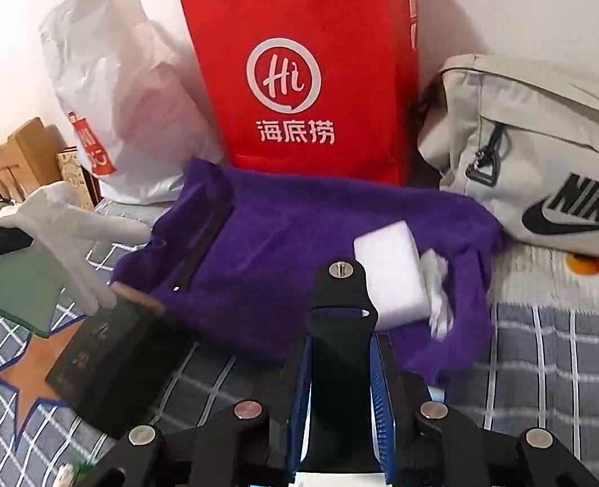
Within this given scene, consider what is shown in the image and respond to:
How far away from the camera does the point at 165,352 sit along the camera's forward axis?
0.273 m

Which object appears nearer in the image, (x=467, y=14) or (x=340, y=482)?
(x=340, y=482)

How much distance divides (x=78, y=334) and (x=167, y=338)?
87 millimetres

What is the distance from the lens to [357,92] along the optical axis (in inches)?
12.17

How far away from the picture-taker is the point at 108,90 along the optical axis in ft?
1.105

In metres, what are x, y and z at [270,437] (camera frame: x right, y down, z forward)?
(-0.008, 0.044, 0.071)

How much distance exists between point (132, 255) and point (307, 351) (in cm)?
30.8

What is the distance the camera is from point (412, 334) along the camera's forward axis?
25.6 centimetres

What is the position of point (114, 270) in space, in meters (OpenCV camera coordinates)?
(-0.202, 0.028, 0.340)

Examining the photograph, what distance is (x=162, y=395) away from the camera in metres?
0.270

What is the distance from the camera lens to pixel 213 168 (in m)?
0.438

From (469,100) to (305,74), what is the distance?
6.37 inches

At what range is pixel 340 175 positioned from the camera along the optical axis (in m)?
0.385

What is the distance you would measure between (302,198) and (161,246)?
0.564 ft

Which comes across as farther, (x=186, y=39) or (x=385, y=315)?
(x=186, y=39)

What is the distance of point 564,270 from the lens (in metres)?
0.278

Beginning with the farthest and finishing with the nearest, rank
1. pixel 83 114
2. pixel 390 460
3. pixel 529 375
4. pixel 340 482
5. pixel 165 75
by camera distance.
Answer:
pixel 165 75 → pixel 83 114 → pixel 529 375 → pixel 340 482 → pixel 390 460

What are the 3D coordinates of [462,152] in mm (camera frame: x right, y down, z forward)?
(163, -94, 317)

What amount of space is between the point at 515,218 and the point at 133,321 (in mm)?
361

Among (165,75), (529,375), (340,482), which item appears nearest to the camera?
(340,482)

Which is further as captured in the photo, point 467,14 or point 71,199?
point 467,14

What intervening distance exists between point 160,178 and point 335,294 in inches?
15.20

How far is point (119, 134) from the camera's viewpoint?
36.9 cm
